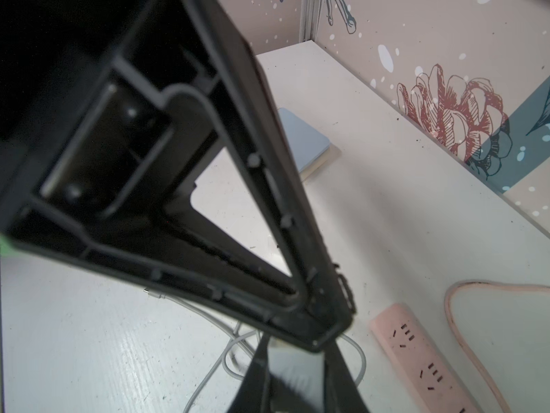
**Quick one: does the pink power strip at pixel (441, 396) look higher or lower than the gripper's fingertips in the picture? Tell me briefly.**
The pink power strip at pixel (441, 396) is lower in the picture.

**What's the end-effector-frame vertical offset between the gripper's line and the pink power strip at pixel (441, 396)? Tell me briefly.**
A correction of 18.6 centimetres down.

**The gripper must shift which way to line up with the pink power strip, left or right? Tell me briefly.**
My answer: right.

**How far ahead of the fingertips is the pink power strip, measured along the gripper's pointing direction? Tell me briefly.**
That'd be 7.0 centimetres.

